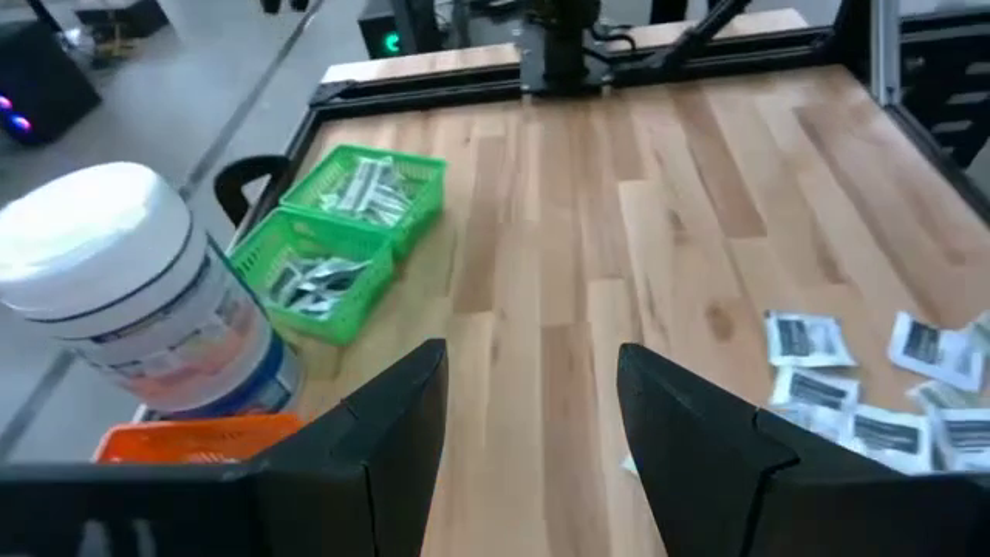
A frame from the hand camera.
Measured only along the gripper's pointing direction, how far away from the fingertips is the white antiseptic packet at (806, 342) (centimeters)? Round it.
26 centimeters

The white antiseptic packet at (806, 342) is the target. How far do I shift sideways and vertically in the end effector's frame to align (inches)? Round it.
right by 9 inches, then down by 5 inches

